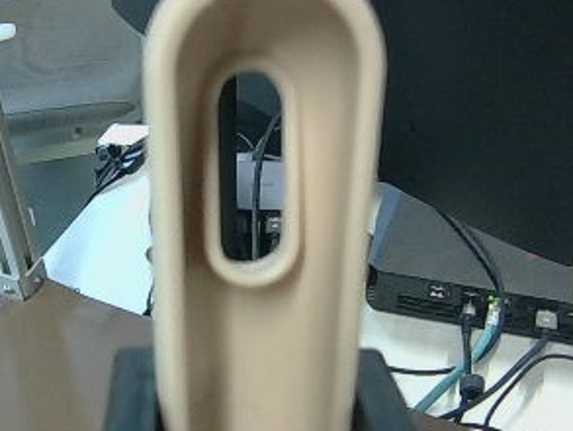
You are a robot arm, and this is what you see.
Which is nearer to the camera, would you say: point x=274, y=175 or point x=360, y=151?
Answer: point x=360, y=151
Is point x=450, y=38 or point x=167, y=263 the nearer one?
Answer: point x=167, y=263
what's the real distance point x=360, y=151 to point x=167, y=263
Answer in inches.
Answer: 1.3
